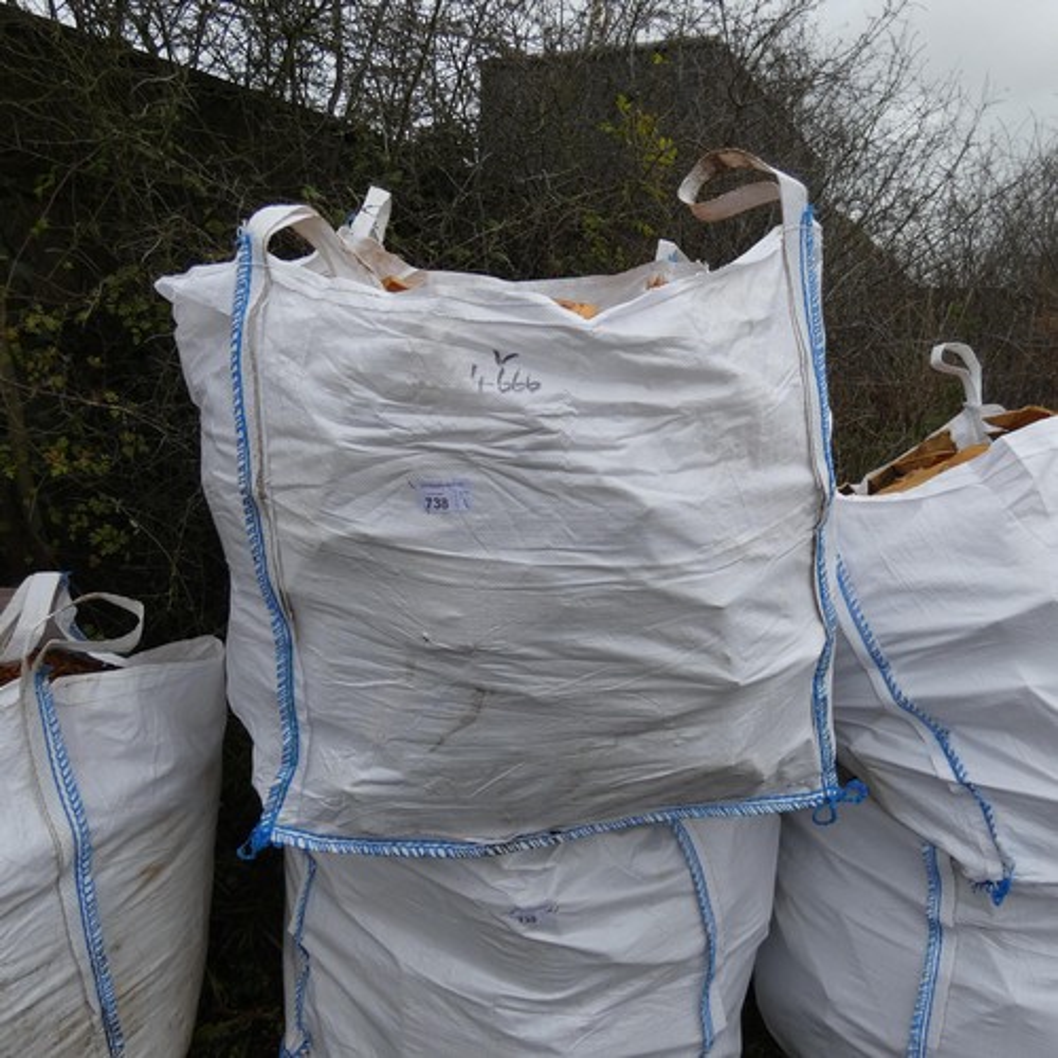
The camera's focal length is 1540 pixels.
need width of the white bulk bag located at (521, 538)
(Unit: m) Tell me briefly.
Answer:
Close to 0.94 meters.
Report the longest visible dimension of the blue woven seam located at (261, 561). (Unit: m) Tell me briefly.
Answer:
0.93 meters.
Is the blue woven seam located at (261, 561) or is the bag handle strap located at (83, 644) the farther one from the camera? Answer in a sentence.
Answer:
The bag handle strap, it's more distant.
Depth of the white bulk bag located at (521, 538) from the viewer? (Unit: m) Tell me briefly.
Answer:
Roughly 2.21 meters.
